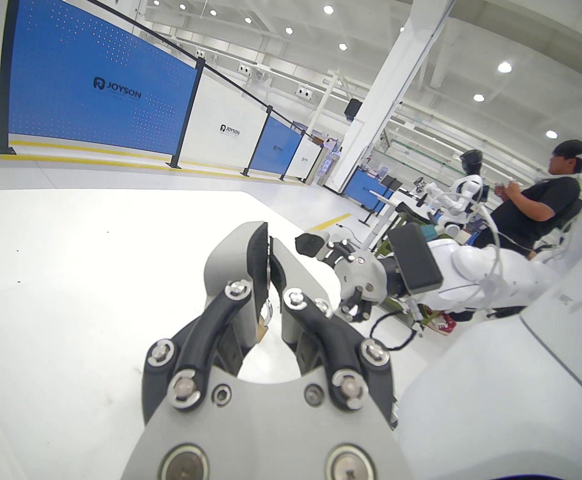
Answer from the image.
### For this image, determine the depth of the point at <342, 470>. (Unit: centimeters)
5.0

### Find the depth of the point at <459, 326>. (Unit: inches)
92.6

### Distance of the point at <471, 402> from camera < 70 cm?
Yes.

